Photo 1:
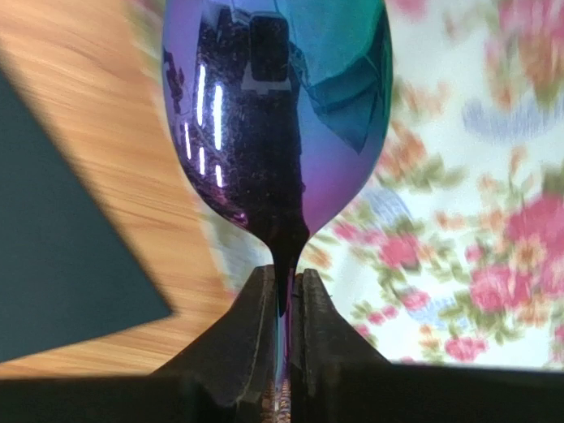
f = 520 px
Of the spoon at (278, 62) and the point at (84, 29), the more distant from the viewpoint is the point at (84, 29).
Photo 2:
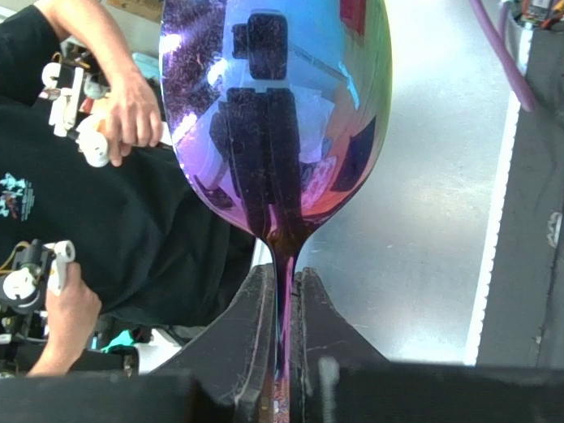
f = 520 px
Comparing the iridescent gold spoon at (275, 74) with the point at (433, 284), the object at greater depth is the point at (433, 284).
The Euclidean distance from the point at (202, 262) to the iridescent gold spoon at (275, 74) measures 939 mm.
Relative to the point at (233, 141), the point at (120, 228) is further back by 853 mm.
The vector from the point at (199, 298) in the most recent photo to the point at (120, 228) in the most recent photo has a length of 210 mm.
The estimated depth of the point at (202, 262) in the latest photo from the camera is 1010 mm.
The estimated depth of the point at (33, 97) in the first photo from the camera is 189 mm.
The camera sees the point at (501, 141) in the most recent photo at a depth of 468 mm.
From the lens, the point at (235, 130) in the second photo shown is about 97 mm away.
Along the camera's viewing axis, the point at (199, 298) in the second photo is 1029 mm out.
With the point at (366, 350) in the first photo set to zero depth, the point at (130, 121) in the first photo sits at 104 mm.
